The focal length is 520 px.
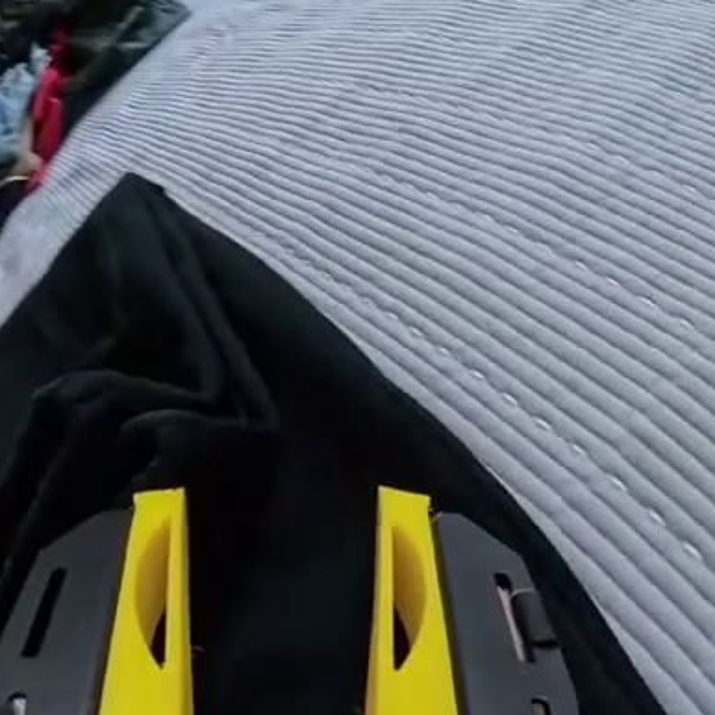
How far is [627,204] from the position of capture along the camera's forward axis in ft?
0.894

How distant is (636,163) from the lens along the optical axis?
0.931 feet

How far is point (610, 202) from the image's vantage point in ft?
0.913

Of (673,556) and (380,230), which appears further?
(380,230)

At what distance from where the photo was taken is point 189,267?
312 millimetres

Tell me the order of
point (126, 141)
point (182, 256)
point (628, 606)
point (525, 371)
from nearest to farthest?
point (628, 606)
point (525, 371)
point (182, 256)
point (126, 141)

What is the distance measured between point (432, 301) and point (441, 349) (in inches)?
1.32

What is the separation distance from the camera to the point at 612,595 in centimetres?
18.5

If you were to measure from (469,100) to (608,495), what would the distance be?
0.986ft

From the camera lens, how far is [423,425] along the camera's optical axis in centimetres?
20.2

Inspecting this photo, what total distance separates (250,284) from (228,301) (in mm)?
16

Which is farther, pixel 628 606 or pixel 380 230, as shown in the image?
pixel 380 230

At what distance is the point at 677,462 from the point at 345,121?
0.364 metres

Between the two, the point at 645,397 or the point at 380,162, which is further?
the point at 380,162

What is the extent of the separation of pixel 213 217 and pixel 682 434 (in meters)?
0.382

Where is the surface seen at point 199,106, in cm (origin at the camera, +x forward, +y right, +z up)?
(60.4, -18.3, 31.8)

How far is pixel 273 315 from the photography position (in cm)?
26.5

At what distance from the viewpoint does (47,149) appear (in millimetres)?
836

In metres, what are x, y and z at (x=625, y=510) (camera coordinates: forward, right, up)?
(0.198, 0.114, -0.058)

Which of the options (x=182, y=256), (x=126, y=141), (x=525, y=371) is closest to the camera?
(x=525, y=371)

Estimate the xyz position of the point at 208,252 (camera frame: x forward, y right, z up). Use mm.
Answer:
(317, -90, 67)

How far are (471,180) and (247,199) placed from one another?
0.634 feet

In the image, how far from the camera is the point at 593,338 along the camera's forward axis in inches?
9.56
